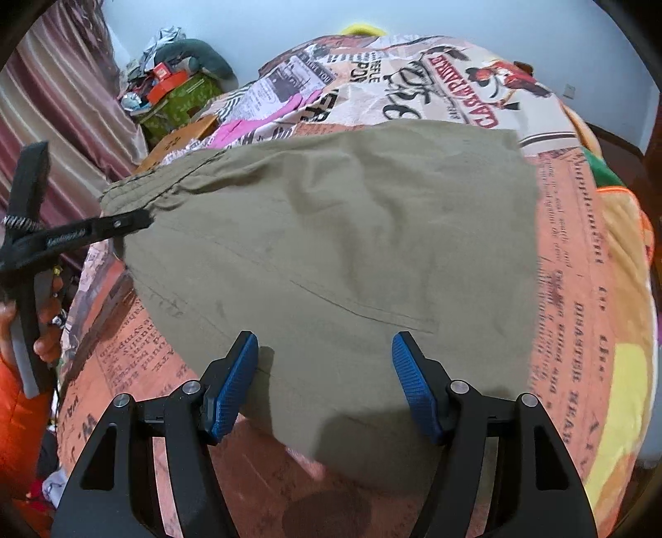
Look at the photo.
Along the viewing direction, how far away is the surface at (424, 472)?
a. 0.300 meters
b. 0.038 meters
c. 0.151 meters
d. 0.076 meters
d. 0.076 meters
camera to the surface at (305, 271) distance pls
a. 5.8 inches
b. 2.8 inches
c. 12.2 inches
a. 5.8 inches
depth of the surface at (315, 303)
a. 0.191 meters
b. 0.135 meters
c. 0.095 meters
b. 0.135 meters
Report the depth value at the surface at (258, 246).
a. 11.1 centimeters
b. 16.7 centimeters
b. 16.7 centimeters
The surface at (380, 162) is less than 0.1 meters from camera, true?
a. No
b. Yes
a. No
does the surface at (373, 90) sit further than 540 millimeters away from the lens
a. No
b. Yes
a. No
